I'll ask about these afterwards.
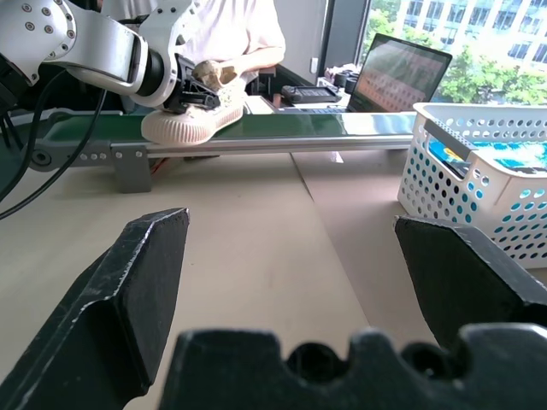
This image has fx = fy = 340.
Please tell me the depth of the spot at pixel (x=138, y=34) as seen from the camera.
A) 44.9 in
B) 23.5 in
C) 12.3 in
C
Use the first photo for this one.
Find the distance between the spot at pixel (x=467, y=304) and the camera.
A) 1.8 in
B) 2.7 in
B
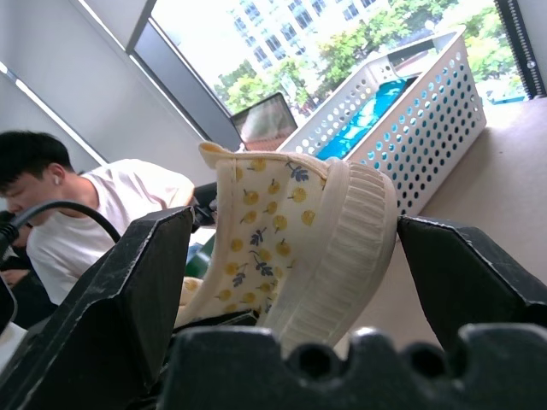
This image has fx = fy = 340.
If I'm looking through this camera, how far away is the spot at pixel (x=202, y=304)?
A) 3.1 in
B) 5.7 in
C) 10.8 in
B
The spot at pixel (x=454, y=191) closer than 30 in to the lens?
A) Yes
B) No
A
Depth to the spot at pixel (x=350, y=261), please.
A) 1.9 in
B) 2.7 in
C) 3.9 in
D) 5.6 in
C
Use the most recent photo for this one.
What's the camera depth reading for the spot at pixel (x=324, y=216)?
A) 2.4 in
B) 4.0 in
B
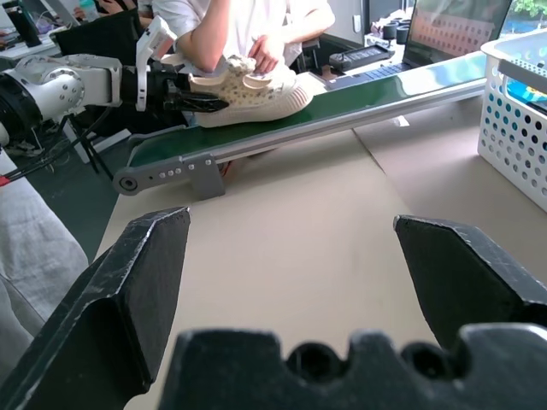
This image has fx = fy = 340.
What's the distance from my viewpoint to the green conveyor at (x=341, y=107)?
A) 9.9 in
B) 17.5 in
B
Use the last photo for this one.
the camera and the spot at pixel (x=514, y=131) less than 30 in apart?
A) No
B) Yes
B
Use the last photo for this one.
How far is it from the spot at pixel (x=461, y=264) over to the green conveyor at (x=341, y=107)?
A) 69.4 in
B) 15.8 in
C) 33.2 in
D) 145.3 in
B
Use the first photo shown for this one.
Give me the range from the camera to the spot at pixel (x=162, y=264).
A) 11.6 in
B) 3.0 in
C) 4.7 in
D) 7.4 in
B
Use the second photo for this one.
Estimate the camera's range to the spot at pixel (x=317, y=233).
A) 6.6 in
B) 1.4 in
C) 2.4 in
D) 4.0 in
D
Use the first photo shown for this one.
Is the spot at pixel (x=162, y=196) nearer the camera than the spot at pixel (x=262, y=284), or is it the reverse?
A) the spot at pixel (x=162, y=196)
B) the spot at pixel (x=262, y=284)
B
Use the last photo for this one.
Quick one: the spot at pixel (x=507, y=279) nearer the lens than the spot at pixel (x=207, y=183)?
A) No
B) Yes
B
